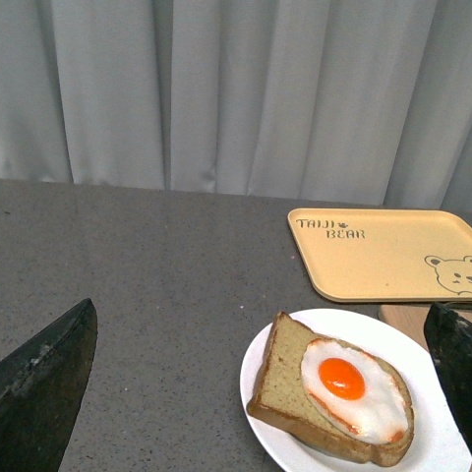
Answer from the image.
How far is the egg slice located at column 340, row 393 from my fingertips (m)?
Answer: 0.276 metres
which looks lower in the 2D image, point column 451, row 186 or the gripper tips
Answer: the gripper tips
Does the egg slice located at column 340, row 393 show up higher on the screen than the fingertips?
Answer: no
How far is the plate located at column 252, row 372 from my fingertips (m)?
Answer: 0.290 metres
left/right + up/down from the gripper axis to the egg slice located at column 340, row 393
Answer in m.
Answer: right 0.092 metres, down 0.215 metres
